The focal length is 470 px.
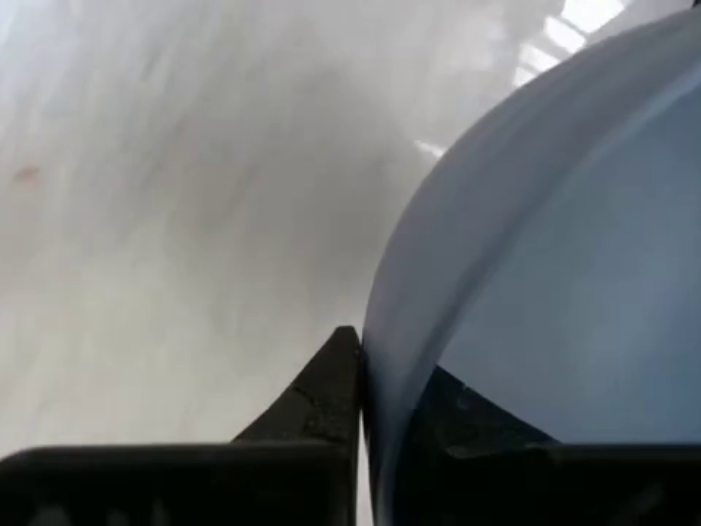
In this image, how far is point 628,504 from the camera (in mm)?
37

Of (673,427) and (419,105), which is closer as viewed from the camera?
(673,427)

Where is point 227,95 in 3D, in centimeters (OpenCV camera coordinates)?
(-4.1, -5.5, 15.4)

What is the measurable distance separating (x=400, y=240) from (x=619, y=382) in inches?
3.42

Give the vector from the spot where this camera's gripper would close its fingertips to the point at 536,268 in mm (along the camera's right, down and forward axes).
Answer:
(45, -19, 14)

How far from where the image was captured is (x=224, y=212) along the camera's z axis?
166 mm

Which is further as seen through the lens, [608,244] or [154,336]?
[154,336]

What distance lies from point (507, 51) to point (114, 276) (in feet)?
0.607

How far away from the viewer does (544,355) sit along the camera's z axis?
13.3 cm

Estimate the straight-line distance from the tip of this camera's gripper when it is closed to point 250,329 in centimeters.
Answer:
8.9

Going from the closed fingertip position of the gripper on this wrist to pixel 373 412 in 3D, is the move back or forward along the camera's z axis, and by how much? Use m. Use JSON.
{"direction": "back", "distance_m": 0.026}

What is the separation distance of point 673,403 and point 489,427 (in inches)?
4.35

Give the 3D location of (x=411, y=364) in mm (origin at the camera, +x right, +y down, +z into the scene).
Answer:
(9, 16, 75)

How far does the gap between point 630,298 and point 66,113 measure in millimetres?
168

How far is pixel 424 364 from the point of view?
0.241 ft

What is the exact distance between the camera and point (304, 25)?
160 mm

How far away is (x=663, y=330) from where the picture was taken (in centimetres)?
13.8

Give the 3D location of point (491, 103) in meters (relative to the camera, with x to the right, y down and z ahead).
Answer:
(0.062, -0.071, 0.215)

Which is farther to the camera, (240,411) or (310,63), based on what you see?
(240,411)

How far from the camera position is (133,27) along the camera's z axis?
0.440 feet

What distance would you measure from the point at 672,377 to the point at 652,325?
0.058 ft

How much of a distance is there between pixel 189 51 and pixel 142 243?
0.207ft

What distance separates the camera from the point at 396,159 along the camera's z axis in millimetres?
198

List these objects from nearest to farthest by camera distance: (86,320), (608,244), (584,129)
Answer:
1. (584,129)
2. (608,244)
3. (86,320)

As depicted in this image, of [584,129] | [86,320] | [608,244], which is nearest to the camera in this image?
[584,129]

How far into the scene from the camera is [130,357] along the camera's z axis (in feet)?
0.540

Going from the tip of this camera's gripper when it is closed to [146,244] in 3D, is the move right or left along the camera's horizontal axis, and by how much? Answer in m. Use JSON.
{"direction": "left", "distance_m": 0.072}
